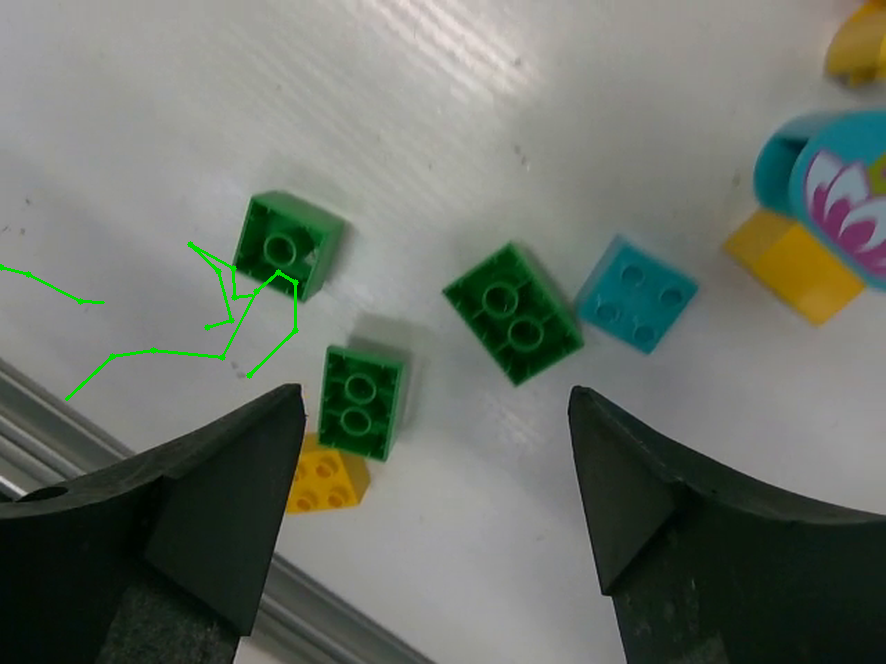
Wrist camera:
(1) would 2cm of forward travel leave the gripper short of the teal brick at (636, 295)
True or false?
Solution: True.
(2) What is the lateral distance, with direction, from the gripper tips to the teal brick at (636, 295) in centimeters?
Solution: right: 7.0
